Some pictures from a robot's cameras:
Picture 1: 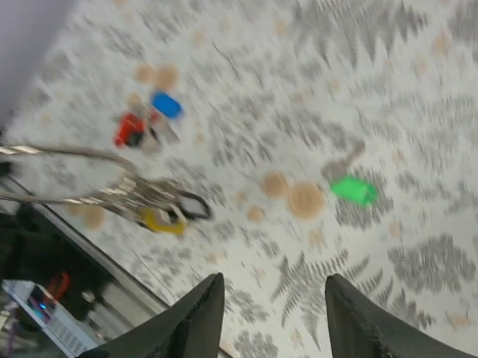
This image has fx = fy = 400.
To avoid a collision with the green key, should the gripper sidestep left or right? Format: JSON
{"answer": "left"}
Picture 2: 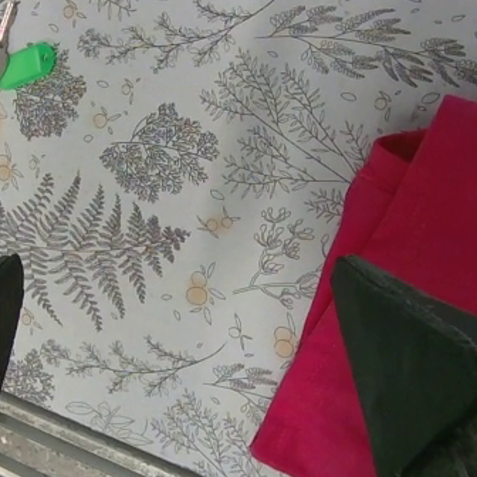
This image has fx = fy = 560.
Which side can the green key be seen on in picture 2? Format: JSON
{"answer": "left"}
